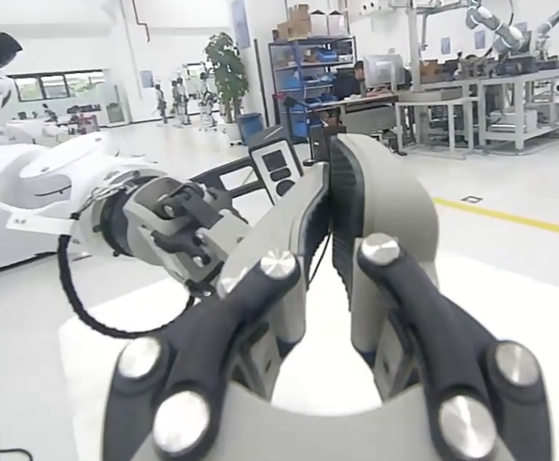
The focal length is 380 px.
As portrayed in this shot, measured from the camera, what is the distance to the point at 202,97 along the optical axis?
6.489 m

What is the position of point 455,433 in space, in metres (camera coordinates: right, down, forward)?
(0.027, 0.030, 0.061)

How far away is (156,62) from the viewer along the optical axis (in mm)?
7111

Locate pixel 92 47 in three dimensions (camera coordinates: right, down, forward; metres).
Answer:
(-3.467, -3.469, 6.973)

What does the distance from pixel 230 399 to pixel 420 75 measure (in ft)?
14.403

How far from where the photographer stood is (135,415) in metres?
0.076

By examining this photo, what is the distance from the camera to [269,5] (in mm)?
4020

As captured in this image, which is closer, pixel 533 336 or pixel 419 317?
pixel 419 317

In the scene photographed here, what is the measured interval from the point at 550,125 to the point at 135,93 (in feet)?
22.908

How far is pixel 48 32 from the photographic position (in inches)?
263.57

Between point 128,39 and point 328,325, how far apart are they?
26.124ft

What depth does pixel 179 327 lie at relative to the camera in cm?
8.7

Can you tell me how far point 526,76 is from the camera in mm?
3106

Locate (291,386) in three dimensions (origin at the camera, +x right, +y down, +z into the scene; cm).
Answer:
(1.9, 17.6, 48.3)

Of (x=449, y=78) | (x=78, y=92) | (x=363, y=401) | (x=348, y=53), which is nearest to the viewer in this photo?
(x=363, y=401)

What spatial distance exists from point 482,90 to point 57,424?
12.954 ft

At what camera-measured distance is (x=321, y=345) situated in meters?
0.537

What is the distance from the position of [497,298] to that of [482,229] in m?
1.872

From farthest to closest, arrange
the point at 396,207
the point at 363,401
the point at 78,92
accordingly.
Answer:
the point at 78,92 → the point at 363,401 → the point at 396,207

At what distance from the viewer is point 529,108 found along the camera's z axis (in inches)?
134.86

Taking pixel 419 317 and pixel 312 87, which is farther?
pixel 312 87

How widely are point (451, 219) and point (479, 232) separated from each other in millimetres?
247

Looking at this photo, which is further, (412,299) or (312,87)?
(312,87)
